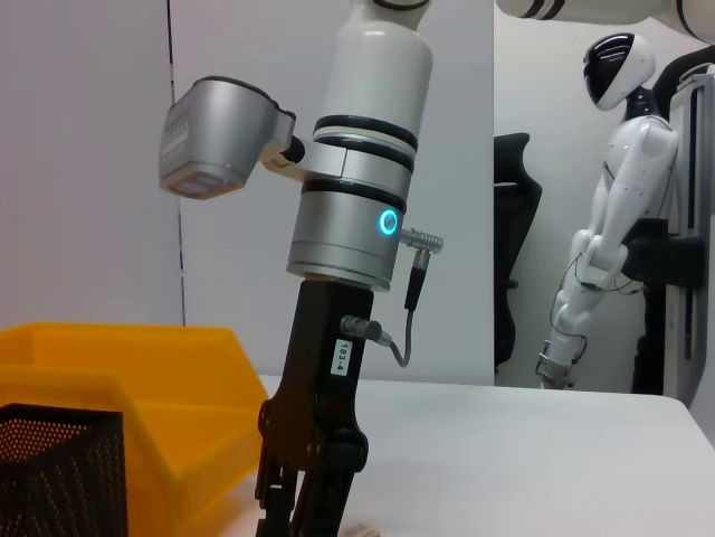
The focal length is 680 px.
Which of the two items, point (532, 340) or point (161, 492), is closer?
point (161, 492)

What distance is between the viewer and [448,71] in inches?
30.56

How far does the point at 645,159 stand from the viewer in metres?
1.64

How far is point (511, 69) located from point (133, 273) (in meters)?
1.79

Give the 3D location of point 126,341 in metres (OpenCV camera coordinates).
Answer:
(-0.174, 0.055, 0.532)

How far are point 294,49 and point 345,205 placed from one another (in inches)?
19.52

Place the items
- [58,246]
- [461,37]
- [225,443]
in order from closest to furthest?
1. [225,443]
2. [58,246]
3. [461,37]

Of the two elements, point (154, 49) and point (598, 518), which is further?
point (154, 49)

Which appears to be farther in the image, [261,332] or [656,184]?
[656,184]

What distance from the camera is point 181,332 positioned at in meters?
0.52

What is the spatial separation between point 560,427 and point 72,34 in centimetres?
60.8

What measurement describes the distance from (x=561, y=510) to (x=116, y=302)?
20.23 inches

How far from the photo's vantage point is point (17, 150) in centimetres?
61.9

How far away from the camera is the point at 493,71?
77.2 centimetres

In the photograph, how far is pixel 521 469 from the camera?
0.54 meters

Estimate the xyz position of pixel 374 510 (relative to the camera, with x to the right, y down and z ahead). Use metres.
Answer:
(0.017, 0.166, 0.475)

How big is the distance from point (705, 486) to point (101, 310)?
588mm

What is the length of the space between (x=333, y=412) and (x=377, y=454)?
0.24 meters

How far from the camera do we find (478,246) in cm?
79.0

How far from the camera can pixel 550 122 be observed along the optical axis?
2254 millimetres

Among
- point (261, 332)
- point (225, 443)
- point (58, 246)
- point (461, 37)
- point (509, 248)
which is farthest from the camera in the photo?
point (509, 248)

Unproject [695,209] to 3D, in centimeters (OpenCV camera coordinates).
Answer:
(85.2, -15.3, 170.2)

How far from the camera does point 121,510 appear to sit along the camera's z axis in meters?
0.35
